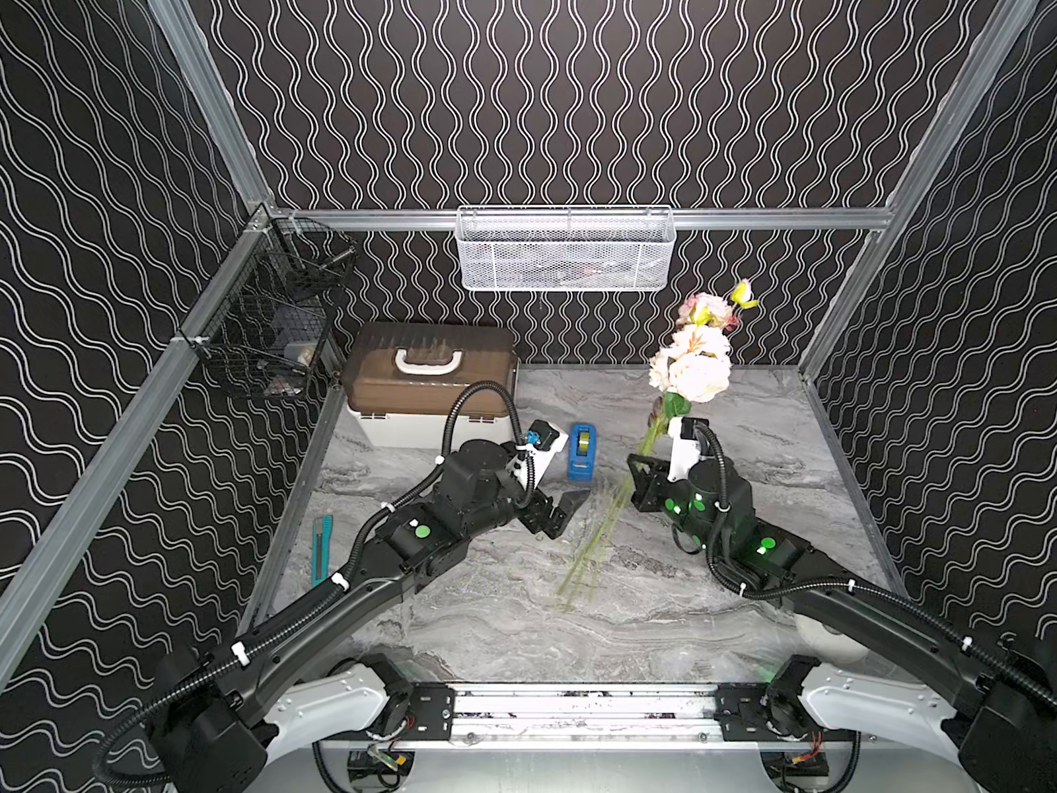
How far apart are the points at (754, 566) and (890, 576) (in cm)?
59.8
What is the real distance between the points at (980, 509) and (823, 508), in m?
0.261
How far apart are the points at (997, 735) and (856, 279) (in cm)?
88.3
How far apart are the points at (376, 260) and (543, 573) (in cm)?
72.8
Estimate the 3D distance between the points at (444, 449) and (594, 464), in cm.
55.6
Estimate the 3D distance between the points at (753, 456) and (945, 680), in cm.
65.1
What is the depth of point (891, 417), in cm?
95.7
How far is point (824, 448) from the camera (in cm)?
108.0
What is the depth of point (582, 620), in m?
0.848
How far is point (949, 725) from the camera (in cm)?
47.8
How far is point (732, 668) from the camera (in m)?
0.804
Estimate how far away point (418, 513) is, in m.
0.557
